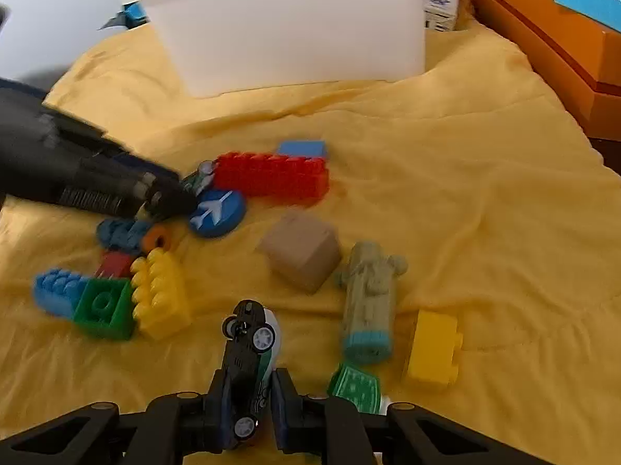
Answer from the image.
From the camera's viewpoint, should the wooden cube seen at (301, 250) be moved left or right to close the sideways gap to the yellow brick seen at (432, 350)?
Right
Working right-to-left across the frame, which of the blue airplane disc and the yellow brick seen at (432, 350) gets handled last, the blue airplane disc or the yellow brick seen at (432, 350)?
The blue airplane disc
